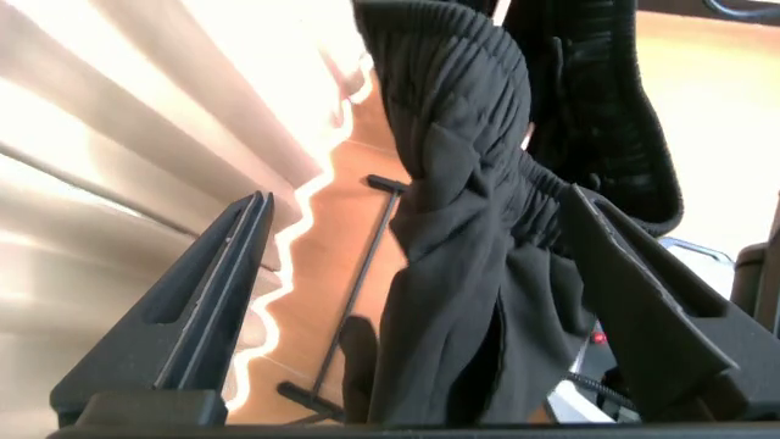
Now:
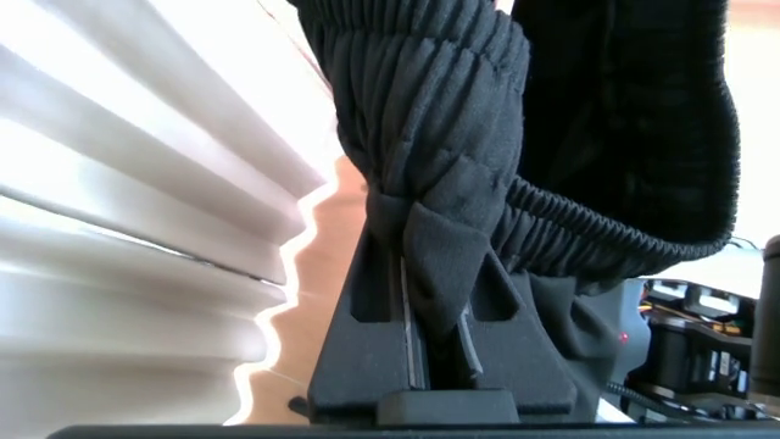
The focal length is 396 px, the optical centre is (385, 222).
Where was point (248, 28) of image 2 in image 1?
[259, 16]
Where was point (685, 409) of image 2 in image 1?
hidden
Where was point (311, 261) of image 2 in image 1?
[306, 249]
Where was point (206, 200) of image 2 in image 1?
[208, 182]
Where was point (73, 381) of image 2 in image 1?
[69, 351]
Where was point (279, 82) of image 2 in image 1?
[286, 71]
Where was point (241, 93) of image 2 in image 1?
[249, 79]
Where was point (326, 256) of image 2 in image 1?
[321, 246]
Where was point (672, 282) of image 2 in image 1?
hidden
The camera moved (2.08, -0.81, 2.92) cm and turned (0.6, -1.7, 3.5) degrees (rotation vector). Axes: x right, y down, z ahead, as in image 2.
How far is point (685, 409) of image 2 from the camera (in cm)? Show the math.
Same point in image 1: hidden, so can't triangulate
Depth: about 82.5 cm
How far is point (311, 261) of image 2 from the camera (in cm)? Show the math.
Same point in image 1: (306, 249)
Lens distortion: small
Without the rotation = (306, 249) rotated by (-0.6, 1.7, -3.5) degrees = (320, 257)
Shift in x = 320 - 311 = 9 px, too small to triangulate
Depth: about 142.1 cm
